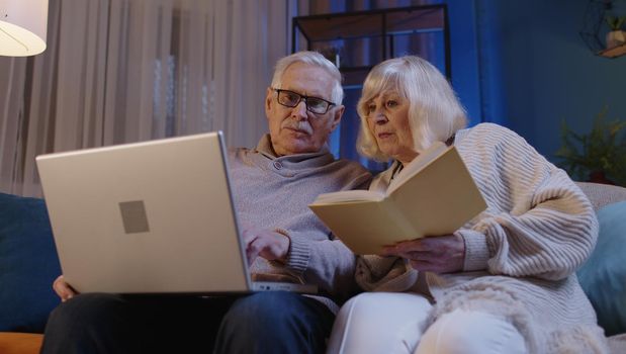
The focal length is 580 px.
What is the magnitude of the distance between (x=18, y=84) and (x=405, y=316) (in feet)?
5.64

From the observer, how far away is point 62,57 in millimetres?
2180

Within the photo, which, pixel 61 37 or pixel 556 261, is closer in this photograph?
pixel 556 261

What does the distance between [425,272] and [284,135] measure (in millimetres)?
607

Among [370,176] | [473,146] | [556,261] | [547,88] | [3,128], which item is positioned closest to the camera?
[556,261]

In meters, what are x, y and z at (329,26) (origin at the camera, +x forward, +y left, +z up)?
(2.38, -0.07, 0.62)

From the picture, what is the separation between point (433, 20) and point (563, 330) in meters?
1.61

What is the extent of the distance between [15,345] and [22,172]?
0.99 m

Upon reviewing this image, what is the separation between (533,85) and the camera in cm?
244

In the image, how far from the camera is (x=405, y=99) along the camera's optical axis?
140cm

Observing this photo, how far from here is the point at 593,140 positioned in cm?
214

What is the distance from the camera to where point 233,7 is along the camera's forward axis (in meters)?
2.48

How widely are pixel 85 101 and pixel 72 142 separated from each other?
16cm

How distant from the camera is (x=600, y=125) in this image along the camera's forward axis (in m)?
2.15

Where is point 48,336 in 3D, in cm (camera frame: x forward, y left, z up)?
(107, 49, -29)

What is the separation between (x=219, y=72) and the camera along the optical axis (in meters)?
2.43

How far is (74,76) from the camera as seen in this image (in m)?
2.19

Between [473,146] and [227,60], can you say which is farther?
[227,60]

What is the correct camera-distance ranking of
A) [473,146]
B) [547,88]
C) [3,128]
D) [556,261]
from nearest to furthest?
[556,261]
[473,146]
[3,128]
[547,88]

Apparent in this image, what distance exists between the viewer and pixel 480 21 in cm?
255

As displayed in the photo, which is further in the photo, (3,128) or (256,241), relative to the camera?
(3,128)

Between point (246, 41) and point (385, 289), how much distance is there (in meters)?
1.57

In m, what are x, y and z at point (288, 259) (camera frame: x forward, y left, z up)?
(1.15, 0.05, -0.16)
